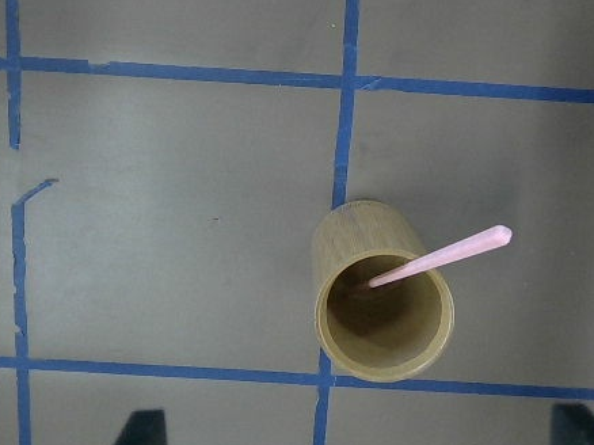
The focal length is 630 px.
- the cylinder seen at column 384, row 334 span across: 7.6 centimetres
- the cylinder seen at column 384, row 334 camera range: 42.5 centimetres
